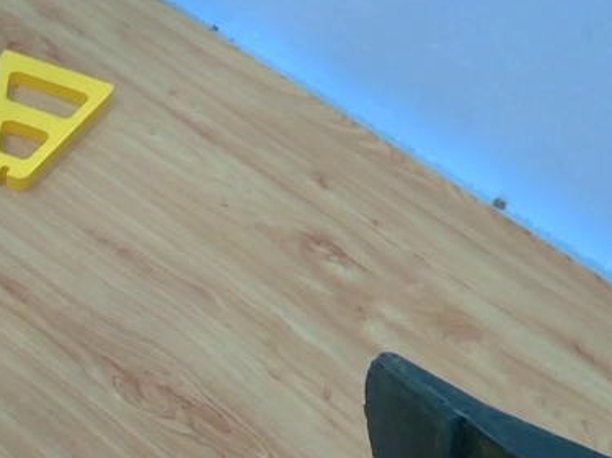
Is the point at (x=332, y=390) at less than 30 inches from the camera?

Yes

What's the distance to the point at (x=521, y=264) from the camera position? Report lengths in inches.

24.9 inches

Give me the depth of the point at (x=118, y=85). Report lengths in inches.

23.4 inches

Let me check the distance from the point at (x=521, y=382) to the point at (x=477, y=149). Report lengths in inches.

8.5 inches

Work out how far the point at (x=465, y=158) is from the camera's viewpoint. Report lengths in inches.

26.6 inches

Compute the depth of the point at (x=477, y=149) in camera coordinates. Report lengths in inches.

26.2 inches

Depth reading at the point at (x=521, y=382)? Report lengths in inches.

21.9 inches

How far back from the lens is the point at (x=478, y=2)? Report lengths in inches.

23.1 inches

